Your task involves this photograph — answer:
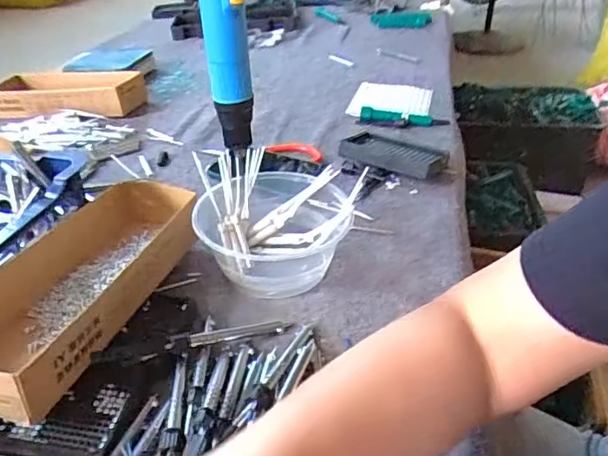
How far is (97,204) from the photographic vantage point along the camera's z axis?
595mm

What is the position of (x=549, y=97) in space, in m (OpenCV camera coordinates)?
(0.845, -0.451, 1.894)

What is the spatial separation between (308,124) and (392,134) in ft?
0.497

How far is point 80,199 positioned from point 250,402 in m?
0.305

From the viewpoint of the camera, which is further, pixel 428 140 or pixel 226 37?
pixel 428 140

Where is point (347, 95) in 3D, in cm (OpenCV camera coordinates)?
(8.4, -26.0, 105.4)

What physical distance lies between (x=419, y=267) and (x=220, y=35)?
0.346 metres

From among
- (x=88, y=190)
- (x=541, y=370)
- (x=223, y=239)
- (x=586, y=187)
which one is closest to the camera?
(x=541, y=370)

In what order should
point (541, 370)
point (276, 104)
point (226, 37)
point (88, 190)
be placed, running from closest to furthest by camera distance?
point (541, 370), point (226, 37), point (88, 190), point (276, 104)

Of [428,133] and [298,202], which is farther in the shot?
[428,133]

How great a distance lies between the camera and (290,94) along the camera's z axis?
106.7 centimetres

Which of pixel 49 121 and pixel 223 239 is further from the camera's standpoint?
pixel 49 121

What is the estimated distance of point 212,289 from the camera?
570mm

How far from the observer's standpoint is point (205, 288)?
1.879 ft

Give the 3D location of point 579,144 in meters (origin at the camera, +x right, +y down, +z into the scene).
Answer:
(0.862, -0.262, 1.724)

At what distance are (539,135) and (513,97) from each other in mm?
218

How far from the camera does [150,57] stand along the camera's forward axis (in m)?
1.216

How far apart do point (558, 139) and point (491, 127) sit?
202 mm

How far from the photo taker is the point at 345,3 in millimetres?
1674

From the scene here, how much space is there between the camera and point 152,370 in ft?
1.506

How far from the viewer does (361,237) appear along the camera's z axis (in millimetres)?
646

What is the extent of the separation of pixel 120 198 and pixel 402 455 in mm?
431

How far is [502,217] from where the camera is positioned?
1.298 m
